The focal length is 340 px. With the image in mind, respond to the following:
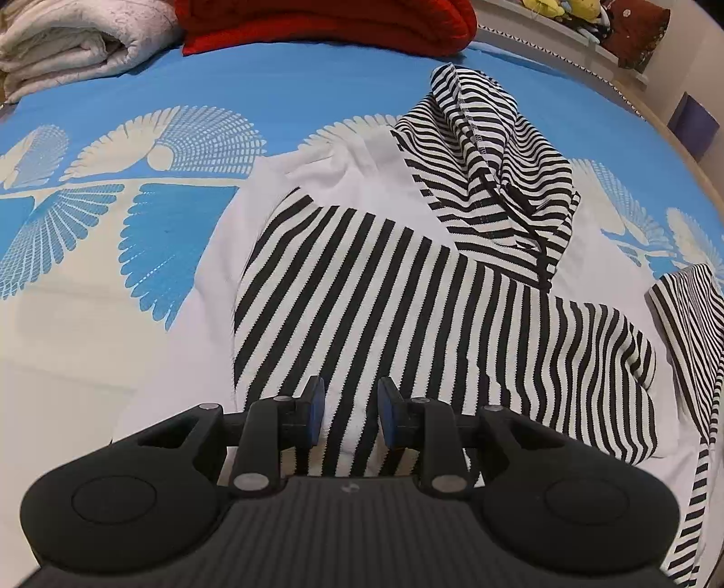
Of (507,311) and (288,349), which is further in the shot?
(507,311)

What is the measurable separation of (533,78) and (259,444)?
88.9cm

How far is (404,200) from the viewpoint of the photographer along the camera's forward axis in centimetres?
30.1

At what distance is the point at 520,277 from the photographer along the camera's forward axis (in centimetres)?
27.1

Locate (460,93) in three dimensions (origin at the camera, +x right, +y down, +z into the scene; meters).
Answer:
(0.124, -0.249, 0.327)

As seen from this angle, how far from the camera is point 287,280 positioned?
22.7 cm

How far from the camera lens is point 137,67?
1.408 feet

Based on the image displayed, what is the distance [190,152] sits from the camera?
1.003 feet

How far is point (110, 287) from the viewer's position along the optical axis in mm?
222

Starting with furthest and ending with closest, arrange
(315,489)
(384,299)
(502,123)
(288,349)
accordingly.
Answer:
1. (502,123)
2. (384,299)
3. (288,349)
4. (315,489)

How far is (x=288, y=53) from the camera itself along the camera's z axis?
1.509ft

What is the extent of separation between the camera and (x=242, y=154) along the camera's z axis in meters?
0.310

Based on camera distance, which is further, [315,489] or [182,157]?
[182,157]

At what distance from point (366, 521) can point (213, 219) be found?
0.272 m

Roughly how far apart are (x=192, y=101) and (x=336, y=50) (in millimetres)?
288

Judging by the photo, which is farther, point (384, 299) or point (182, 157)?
point (182, 157)

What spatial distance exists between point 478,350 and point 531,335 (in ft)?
0.168

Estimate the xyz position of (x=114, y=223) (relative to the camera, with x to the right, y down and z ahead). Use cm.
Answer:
(-22.8, -7.8, 25.3)

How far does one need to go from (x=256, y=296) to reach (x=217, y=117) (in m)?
0.280

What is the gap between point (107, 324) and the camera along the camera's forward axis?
208 millimetres

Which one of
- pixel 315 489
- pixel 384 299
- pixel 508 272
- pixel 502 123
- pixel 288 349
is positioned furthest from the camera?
pixel 502 123

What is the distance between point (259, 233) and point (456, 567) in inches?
9.37

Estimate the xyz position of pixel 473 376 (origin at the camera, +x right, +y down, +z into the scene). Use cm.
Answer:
(7.9, 4.8, 21.4)
